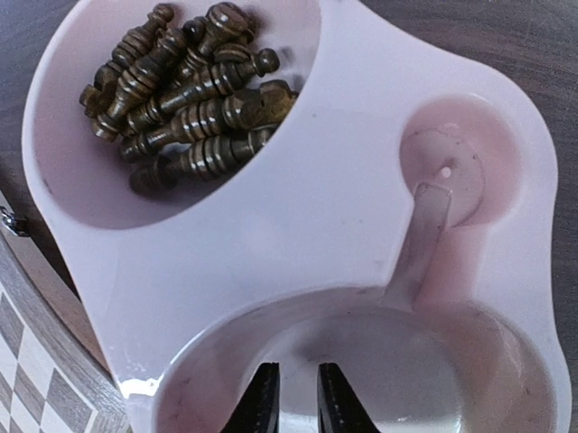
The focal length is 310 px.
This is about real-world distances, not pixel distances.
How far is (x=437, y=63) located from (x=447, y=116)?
14mm

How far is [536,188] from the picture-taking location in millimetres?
60

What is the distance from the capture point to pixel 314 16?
86mm

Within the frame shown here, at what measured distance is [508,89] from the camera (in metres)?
0.063

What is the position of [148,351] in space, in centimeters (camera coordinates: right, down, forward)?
(-4.0, 3.8, 7.2)

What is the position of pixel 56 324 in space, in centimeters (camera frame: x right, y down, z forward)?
(-11.3, 5.3, 10.9)

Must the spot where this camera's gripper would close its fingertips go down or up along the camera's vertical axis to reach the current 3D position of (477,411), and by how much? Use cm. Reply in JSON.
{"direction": "down", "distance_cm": 2.1}

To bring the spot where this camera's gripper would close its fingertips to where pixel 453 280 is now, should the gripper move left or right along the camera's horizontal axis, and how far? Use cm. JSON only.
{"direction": "right", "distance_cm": 3.9}

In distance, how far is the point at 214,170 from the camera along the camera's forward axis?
11.1 centimetres

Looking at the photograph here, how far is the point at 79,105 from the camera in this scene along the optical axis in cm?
11.1

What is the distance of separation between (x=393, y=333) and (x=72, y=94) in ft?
0.552

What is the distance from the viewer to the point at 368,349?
0.102m

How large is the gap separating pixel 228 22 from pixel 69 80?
0.077m

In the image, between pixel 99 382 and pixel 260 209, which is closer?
pixel 260 209

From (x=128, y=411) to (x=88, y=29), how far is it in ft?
0.509

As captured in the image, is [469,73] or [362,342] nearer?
[469,73]

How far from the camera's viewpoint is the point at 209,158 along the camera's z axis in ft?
0.359

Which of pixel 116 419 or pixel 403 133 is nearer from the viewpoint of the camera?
pixel 403 133

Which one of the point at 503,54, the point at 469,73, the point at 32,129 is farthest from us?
the point at 503,54

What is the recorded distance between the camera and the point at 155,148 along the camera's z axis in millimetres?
119

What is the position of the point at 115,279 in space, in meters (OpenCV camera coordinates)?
(-0.050, 0.018, 0.075)

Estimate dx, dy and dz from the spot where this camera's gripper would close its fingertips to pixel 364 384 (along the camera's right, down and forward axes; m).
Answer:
(0.025, 0.010, 0.010)

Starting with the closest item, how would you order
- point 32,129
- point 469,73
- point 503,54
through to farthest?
point 469,73
point 32,129
point 503,54

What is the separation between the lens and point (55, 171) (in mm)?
95

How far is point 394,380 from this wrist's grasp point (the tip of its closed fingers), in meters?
0.038

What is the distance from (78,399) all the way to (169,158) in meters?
0.126

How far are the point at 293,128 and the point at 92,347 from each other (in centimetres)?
13.0
